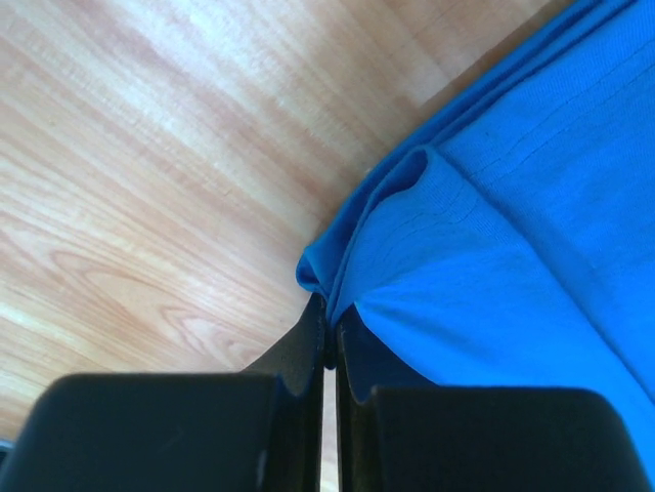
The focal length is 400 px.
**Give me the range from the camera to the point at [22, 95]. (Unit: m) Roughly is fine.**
0.11 m

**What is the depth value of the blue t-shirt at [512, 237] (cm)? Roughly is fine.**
12 cm

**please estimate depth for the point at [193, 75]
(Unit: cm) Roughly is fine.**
10 cm

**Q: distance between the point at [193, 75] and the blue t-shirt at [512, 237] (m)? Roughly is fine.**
0.10 m

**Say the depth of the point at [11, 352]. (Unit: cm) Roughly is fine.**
18 cm

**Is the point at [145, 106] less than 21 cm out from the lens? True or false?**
true

